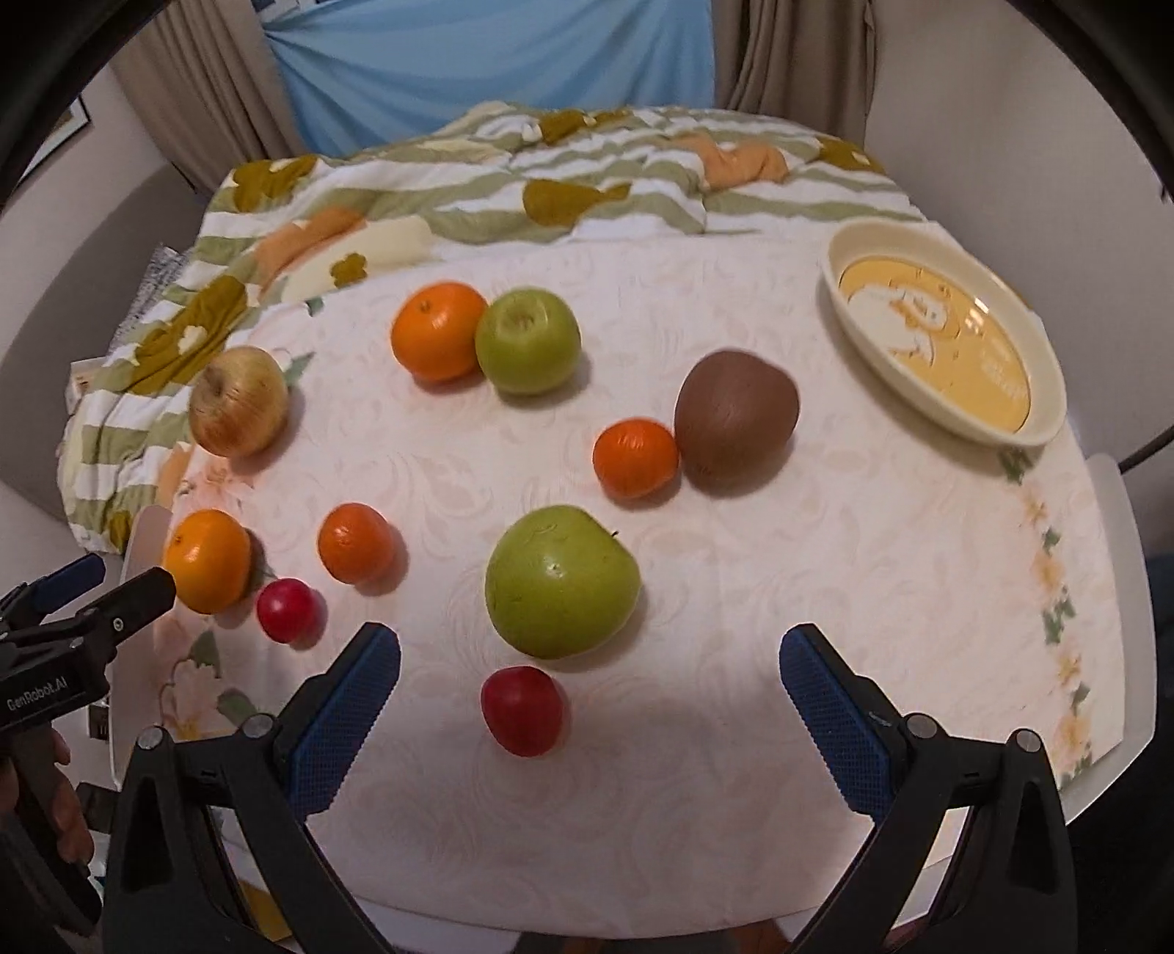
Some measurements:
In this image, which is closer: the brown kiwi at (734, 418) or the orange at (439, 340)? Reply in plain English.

Depth-wise, of the brown kiwi at (734, 418) and the orange at (439, 340), the nearer is the brown kiwi.

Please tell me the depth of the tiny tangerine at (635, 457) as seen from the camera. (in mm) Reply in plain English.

Measured from the camera, the tiny tangerine at (635, 457) is 176 mm away.

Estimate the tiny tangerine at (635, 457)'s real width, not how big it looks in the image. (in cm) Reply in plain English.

In reality, the tiny tangerine at (635, 457) is 3.5 cm wide.

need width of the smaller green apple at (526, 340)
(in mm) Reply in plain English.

Width-wise, the smaller green apple at (526, 340) comes in at 50 mm.

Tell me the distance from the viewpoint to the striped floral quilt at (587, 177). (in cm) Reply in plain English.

The camera sees the striped floral quilt at (587, 177) at a depth of 66.3 cm.

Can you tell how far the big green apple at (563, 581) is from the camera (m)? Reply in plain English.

From where the picture was taken, the big green apple at (563, 581) is about 0.142 m away.

